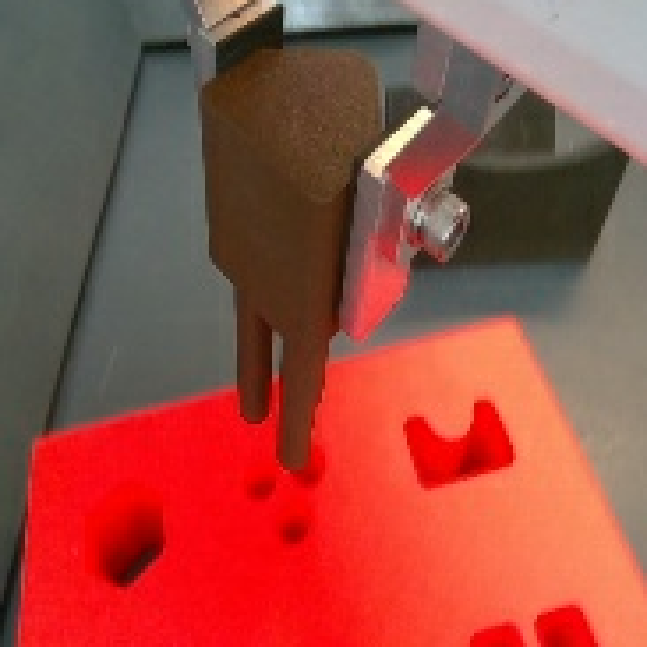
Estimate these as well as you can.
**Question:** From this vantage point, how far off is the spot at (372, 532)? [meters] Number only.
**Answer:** 0.218

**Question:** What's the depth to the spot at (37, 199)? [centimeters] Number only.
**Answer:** 33.6

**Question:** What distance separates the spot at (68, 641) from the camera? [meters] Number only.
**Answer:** 0.192

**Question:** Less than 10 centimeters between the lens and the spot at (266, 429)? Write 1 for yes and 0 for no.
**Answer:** 0

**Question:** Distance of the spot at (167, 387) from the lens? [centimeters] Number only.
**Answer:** 31.3

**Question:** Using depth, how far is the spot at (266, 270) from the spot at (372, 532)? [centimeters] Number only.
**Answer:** 11.7

